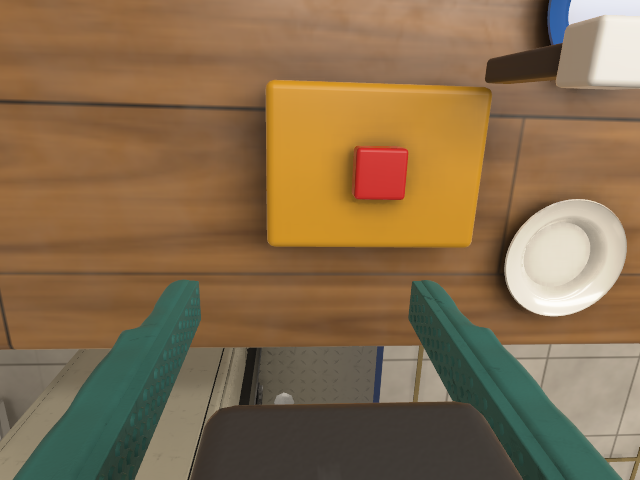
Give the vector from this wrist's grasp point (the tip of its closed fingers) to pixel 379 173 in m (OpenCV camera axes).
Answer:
(0.046, -0.069, 0.127)

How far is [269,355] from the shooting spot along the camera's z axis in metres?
1.07

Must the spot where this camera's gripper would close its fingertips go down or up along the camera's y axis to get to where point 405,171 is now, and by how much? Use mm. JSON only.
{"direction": "up", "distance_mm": 70}

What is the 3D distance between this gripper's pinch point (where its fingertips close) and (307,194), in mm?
157

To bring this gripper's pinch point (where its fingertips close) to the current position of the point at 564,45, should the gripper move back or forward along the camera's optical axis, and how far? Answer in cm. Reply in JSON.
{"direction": "forward", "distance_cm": 3.3}

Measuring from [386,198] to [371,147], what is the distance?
1.45 inches

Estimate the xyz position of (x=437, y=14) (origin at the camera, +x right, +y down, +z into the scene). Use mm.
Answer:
(90, -172, 328)

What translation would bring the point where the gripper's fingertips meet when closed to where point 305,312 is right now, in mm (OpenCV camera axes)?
(-8, 44, 231)

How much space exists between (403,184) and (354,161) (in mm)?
38

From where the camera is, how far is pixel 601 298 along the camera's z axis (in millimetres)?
414

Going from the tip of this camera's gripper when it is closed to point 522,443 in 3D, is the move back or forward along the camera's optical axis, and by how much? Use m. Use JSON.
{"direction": "back", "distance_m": 0.080}

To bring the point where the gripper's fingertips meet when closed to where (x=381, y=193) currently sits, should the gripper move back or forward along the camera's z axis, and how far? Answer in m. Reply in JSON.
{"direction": "forward", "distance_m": 0.132}

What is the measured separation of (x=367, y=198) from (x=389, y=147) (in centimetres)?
3.8

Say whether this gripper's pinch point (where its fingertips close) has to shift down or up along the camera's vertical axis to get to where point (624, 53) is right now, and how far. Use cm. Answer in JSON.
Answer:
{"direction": "up", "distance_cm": 10.2}

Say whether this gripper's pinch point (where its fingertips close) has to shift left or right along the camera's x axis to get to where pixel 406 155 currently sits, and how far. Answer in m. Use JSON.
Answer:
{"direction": "right", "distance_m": 0.064}

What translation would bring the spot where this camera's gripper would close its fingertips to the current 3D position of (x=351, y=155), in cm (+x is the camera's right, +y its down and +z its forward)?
(2.8, -8.4, 13.9)

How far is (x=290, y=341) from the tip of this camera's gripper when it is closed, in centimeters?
25.1

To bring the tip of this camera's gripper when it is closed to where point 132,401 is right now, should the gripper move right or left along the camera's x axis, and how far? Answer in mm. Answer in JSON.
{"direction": "left", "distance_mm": 37}

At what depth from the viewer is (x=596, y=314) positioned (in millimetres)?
419

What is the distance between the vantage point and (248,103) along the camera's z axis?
33.9 cm
